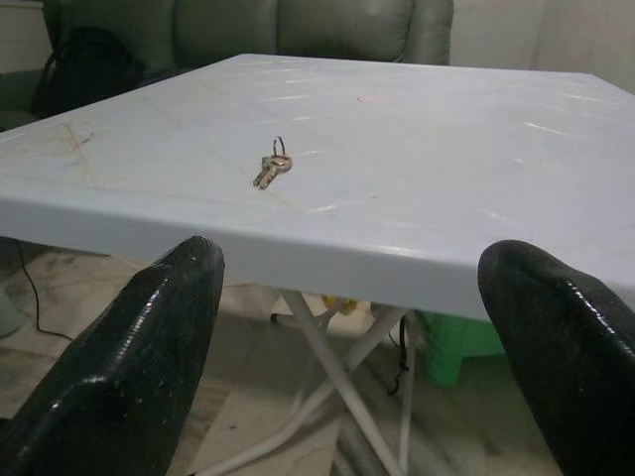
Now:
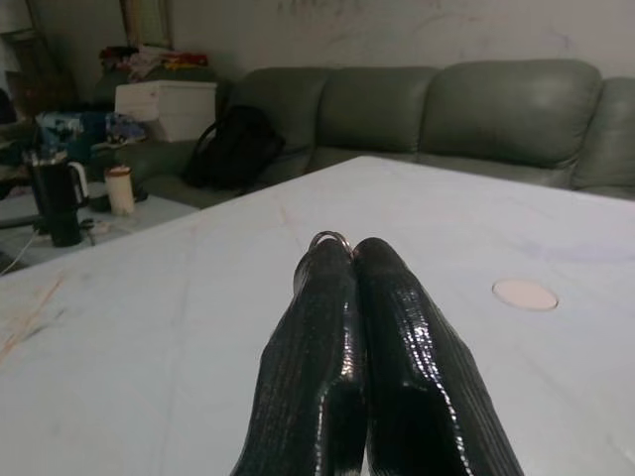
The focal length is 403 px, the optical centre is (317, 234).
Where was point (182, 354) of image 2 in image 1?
[191, 134]
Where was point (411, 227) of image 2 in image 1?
[299, 83]
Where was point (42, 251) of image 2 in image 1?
out of view
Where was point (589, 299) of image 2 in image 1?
[410, 98]
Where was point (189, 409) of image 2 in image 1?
[215, 145]
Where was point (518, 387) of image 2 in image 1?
[378, 122]
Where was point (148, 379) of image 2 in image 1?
[180, 142]
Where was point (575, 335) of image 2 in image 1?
[403, 107]
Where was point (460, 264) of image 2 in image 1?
[337, 94]
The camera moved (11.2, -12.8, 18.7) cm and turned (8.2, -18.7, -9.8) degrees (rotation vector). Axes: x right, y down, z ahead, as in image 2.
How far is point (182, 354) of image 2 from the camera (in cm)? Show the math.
Match in image 1: (191, 134)
Lens distortion: small
Without the rotation = (191, 134) rotated by (-8.2, 18.7, 9.8) degrees = (340, 189)
Shift in y = 189 - 354 = -165 px
Pixels from centre = 189 - 234 = -45 px
Depth = (focal length * move down - pixels from centre * move ahead) / shift = (403 * (-12.8) - (-45) * 18.7) / (-165) = (-5158.4 - (-841.5)) / (-165) = -4316.9 / (-165) = 26.2 cm
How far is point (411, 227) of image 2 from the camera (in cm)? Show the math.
Match in image 1: (299, 83)
Lens distortion: small
Without the rotation = (299, 83) rotated by (-8.2, 18.7, 9.8) degrees = (453, 151)
Shift in y = 151 - 227 = -76 px
Pixels from centre = 151 - 234 = -83 px
Depth = (focal length * move down - pixels from centre * move ahead) / shift = (403 * (-12.8) - (-83) * 18.7) / (-76) = (-5158.4 - (-1552.1)) / (-76) = -3606.3 / (-76) = 47.5 cm
